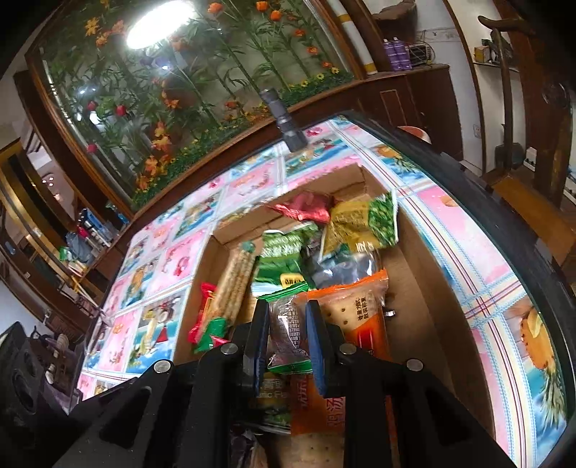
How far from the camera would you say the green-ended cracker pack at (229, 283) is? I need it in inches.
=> 7.0 in
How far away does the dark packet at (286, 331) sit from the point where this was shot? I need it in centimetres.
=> 11.6 cm
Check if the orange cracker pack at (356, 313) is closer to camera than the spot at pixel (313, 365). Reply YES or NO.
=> NO
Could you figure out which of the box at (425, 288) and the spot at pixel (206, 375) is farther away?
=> The box at (425, 288)
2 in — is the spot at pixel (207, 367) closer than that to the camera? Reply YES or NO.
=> NO
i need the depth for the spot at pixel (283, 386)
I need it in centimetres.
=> 11.0 cm
